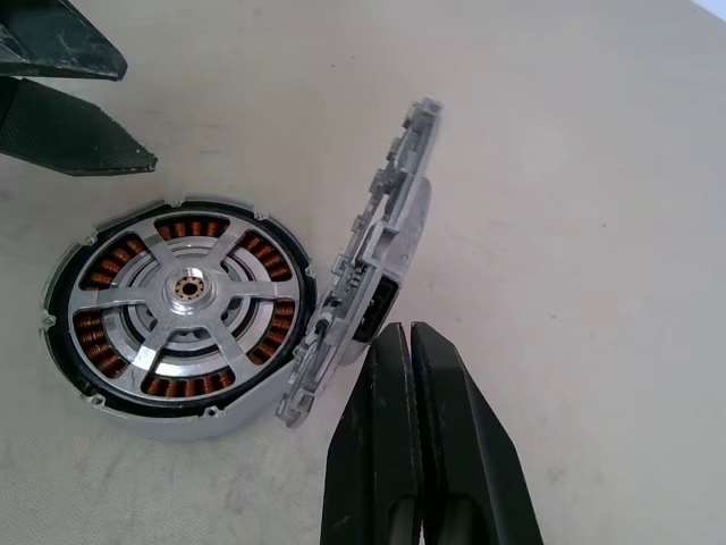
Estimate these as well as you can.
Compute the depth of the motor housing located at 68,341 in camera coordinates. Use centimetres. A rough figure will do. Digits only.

15

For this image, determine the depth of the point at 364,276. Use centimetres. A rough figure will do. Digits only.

10

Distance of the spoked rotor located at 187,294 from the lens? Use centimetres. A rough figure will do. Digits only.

16

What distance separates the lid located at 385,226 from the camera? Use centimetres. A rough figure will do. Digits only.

10

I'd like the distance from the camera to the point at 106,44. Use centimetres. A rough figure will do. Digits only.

13

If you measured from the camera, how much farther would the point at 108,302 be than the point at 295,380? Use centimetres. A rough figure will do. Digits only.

3

